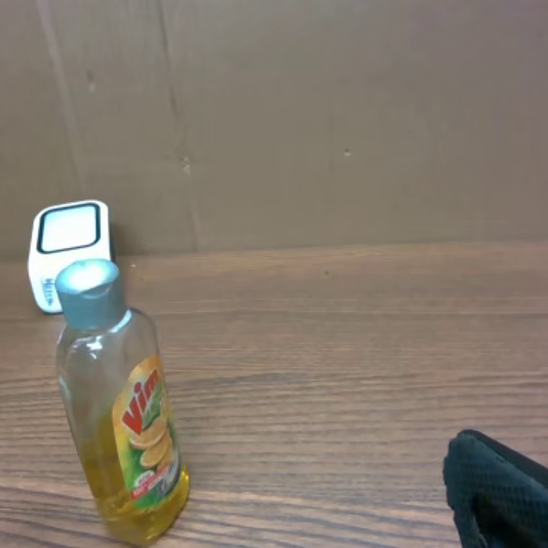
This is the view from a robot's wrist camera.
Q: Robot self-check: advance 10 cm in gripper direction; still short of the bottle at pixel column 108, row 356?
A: yes
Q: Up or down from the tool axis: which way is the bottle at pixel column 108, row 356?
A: down
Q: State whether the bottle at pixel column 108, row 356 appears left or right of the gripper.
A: left
